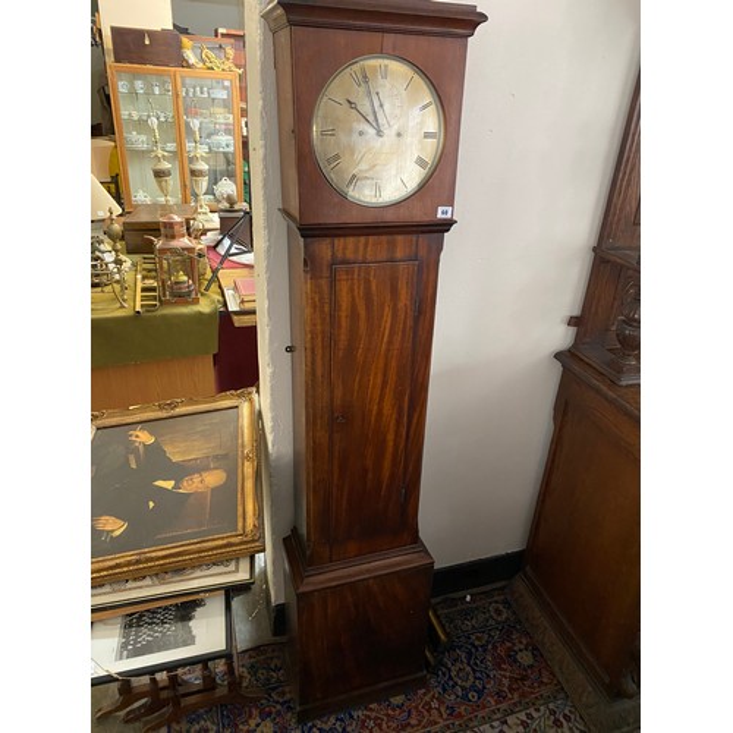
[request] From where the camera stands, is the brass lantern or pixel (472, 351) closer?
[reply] pixel (472, 351)
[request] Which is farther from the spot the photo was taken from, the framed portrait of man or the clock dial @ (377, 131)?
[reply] the framed portrait of man
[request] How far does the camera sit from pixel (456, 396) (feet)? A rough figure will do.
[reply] approximately 8ft
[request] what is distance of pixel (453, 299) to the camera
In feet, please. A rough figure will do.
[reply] approximately 7ft
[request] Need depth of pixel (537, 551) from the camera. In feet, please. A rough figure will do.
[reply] approximately 8ft
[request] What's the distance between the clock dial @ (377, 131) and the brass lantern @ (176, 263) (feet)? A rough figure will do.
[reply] approximately 4ft
